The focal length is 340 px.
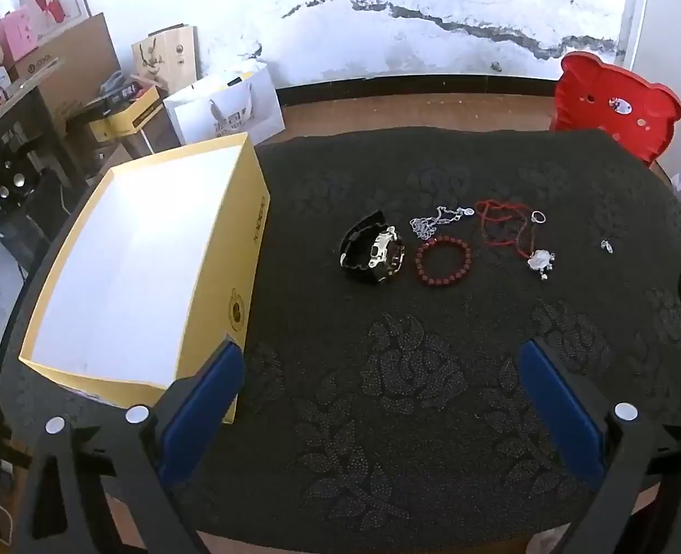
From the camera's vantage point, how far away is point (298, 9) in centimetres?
117.2

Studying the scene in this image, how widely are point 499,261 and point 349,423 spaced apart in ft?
0.765

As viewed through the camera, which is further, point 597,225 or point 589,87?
point 589,87

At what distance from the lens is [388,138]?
51.2 cm

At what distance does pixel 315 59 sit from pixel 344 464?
1.651 metres

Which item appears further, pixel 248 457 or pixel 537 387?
pixel 248 457

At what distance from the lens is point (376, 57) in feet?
4.466

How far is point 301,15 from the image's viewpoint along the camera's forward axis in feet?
3.927

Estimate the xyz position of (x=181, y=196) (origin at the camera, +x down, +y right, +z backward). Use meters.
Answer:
(-0.112, -0.238, -0.451)

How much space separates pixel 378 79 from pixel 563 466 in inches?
65.96

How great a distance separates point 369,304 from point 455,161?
266 mm

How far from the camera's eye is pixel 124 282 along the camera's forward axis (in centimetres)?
40.7

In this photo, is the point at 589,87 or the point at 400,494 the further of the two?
the point at 589,87

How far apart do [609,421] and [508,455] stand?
0.725ft

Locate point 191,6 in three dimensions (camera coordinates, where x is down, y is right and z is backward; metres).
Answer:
(-1.252, -0.774, -1.114)

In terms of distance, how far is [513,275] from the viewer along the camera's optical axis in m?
0.332

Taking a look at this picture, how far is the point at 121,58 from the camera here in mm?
1278

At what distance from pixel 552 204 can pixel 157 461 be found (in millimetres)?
476

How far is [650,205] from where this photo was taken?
0.348 meters

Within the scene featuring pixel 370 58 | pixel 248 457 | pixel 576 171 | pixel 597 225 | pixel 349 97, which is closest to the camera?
pixel 248 457

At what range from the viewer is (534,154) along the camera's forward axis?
0.446 metres

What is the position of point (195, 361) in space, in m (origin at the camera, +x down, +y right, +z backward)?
(0.064, -0.109, -0.231)

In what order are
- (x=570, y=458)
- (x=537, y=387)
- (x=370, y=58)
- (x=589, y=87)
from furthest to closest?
(x=370, y=58)
(x=589, y=87)
(x=537, y=387)
(x=570, y=458)
